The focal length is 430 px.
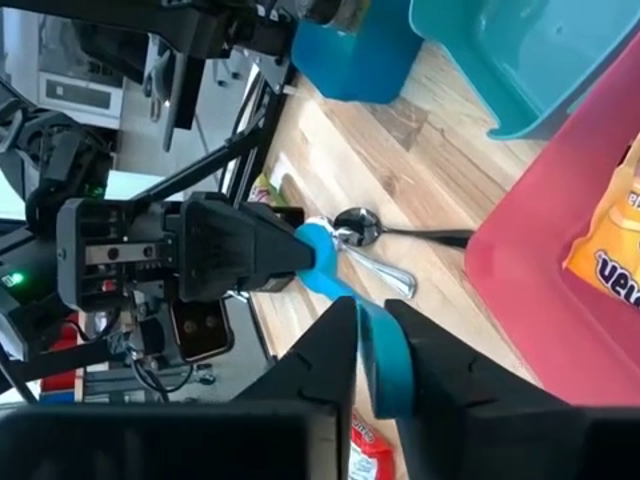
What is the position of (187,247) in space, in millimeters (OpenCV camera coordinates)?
(-75, 4, 246)

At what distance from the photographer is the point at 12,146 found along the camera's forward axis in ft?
1.015

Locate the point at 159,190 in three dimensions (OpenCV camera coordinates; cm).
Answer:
(-24.0, -7.5, 65.5)

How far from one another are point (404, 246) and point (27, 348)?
0.944 ft

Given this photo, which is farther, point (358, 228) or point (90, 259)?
point (358, 228)

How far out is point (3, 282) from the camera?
0.872 feet

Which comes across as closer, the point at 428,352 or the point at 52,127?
the point at 428,352

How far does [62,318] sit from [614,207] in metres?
0.328

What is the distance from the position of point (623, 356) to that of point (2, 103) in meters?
0.441

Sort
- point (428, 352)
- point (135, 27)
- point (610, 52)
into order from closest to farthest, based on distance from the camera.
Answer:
point (428, 352) → point (610, 52) → point (135, 27)

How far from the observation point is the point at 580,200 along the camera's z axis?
23.2 centimetres

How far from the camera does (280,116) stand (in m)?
0.640

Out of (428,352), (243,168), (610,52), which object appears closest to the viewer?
(428,352)

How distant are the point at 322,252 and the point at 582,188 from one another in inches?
5.60

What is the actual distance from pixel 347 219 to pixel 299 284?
0.161 meters

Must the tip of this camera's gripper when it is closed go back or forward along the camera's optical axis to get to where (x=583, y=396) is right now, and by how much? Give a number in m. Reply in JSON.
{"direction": "forward", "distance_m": 0.089}

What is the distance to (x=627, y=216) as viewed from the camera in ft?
0.649

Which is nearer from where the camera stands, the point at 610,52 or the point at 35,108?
the point at 610,52

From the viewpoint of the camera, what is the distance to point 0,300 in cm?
25.8

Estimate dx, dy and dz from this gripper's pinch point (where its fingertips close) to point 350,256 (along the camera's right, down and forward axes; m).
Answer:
(0.019, -0.001, 0.351)

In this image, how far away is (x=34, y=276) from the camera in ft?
0.900

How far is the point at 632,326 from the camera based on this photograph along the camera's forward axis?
0.725 feet

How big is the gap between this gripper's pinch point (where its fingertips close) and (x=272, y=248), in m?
0.140

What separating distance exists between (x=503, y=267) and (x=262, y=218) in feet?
0.472

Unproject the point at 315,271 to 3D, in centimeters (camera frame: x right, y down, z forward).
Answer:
(-0.2, 1.7, 23.7)

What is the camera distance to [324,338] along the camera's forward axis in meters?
0.080

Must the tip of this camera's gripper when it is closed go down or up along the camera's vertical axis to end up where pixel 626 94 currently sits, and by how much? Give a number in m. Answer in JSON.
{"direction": "up", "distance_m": 0.085}
